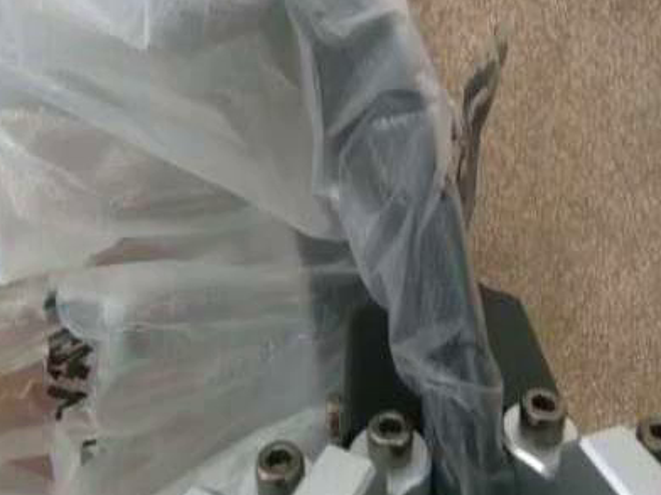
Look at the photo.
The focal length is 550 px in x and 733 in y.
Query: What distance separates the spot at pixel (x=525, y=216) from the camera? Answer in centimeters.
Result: It's roughly 37.9 cm from the lens.
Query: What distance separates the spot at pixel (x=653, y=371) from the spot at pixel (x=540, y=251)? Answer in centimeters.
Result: Roughly 9.0 cm in a straight line.
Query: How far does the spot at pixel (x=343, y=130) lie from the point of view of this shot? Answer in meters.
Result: 0.114 m from the camera.
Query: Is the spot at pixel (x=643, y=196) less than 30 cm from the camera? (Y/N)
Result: N
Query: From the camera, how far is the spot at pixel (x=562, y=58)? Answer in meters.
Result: About 0.397 m from the camera.
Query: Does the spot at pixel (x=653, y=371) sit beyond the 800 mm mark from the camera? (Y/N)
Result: N
